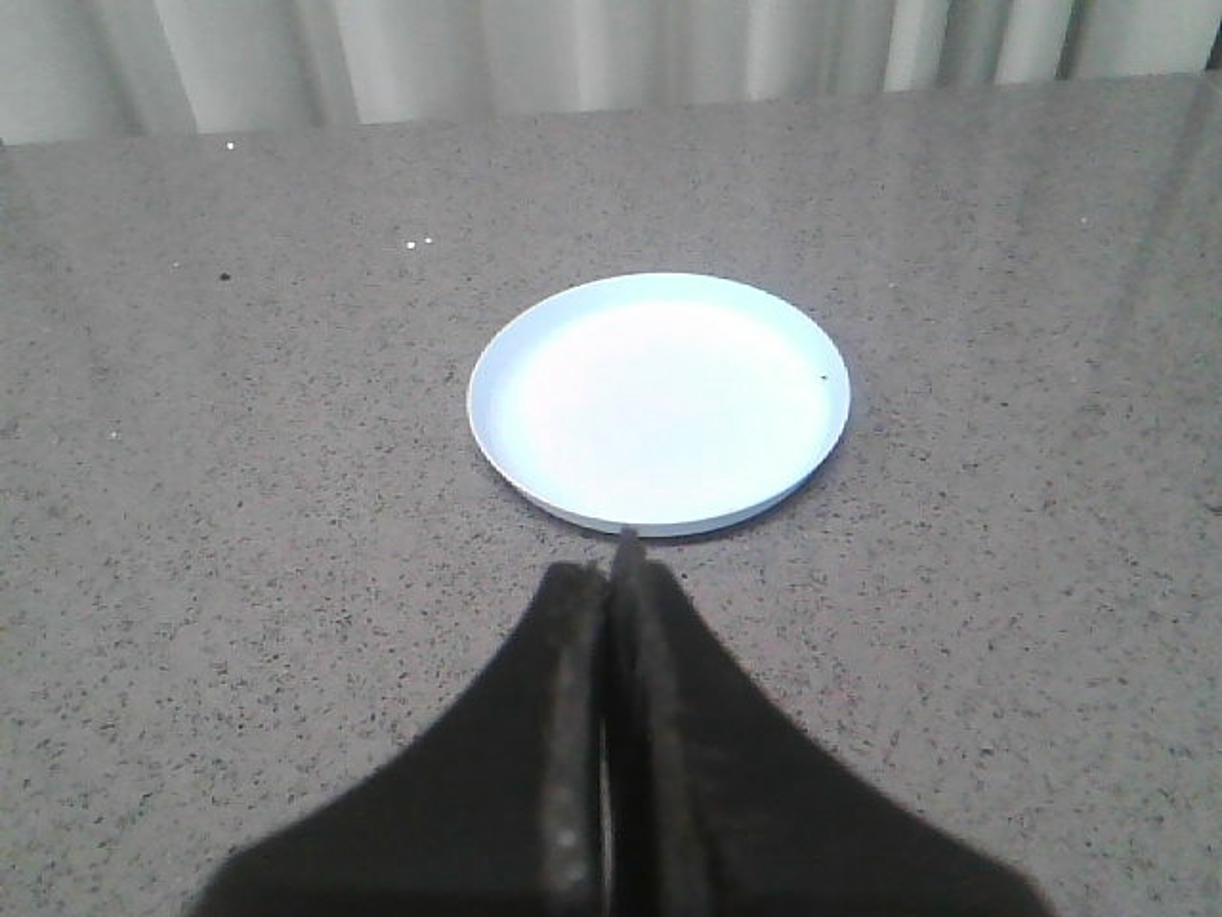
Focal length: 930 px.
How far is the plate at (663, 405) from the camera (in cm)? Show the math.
True size: about 18.0 cm
Opposite edges: (468, 405), (848, 405)
Size in pixels = 848 - 468 = 380 px
Distance = focal length * true size / size in pixels = 930 * 18.0 / 380 = 44.1 cm
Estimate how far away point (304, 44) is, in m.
0.703
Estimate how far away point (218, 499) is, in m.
0.436
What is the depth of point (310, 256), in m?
0.589
